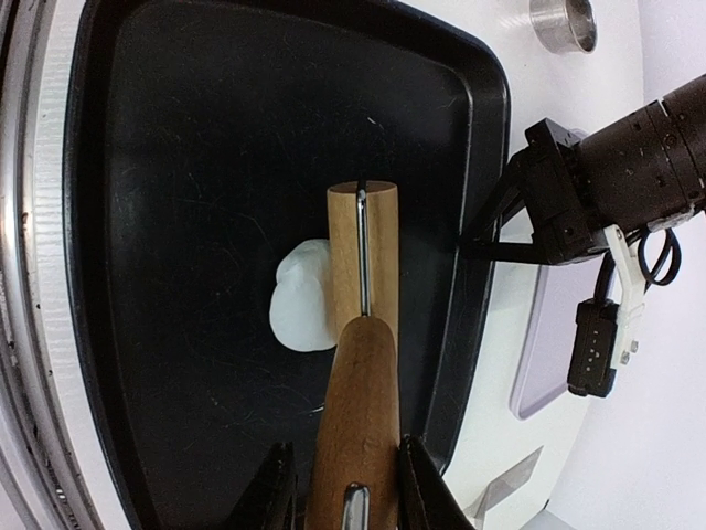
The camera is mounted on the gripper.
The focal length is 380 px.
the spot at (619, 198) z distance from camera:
5.8 in
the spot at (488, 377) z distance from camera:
12.6 in
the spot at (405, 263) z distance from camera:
9.1 in
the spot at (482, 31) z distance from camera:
8.9 in
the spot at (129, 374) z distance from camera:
6.2 in
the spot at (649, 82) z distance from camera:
17.3 in
